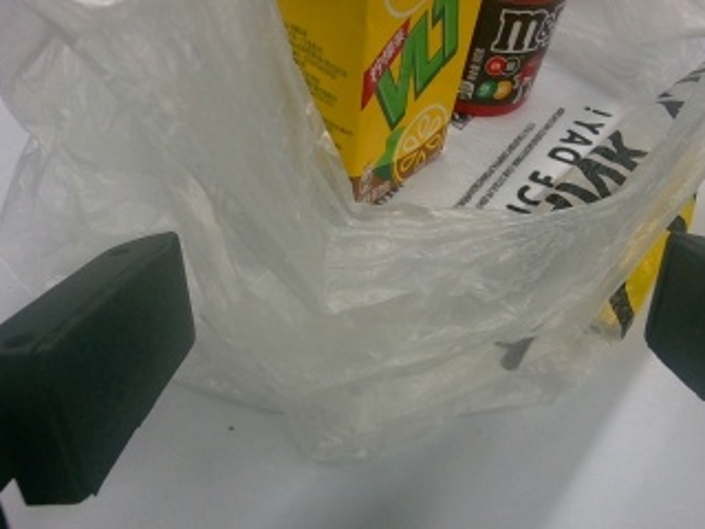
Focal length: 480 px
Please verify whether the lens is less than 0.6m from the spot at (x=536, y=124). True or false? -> True
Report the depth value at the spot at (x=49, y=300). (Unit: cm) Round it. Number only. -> 7
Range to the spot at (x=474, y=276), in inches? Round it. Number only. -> 4
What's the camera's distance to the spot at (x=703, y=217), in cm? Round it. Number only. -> 21
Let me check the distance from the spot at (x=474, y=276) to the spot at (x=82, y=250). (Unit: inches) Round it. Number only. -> 5
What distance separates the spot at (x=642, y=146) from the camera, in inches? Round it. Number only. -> 7
